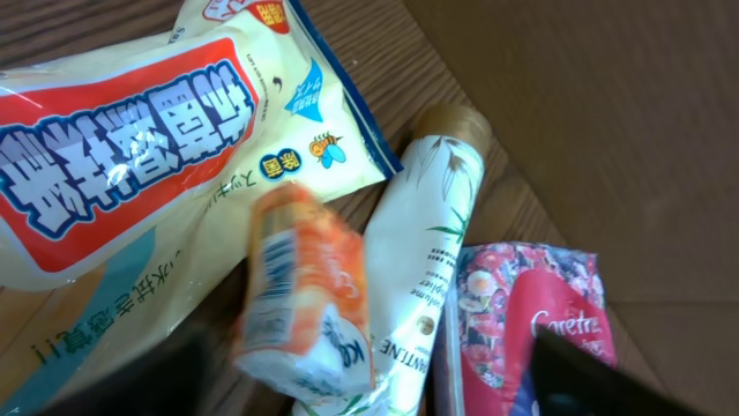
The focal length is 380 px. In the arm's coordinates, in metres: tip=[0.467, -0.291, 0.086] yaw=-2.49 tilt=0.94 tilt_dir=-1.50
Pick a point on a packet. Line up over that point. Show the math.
Packet: pixel (157, 131)
Spot straight below the gripper: (290, 339)
Error right in the picture ≈ -0.052 m
Error up in the picture ≈ 0.059 m
Picture right, in the arm's axes = (cos(yaw), sin(yaw)) = (cos(-2.49), sin(-2.49)) = (-0.795, -0.606)
Picture up, in the arm's axes = (-sin(yaw), cos(yaw)) = (0.606, -0.795)
Move = error right × picture right + error up × picture up = -0.052 × (-0.795, -0.606) + 0.059 × (0.606, -0.795) = (0.077, -0.015) m
Goal = tip + move = (0.467, -0.291) + (0.077, -0.015) = (0.544, -0.306) m
Length of the move = √(0.077² + (-0.015)²) = 0.078 m
Already lined up (within 0.02 m)? 0.078 ≥ 0.02, so no
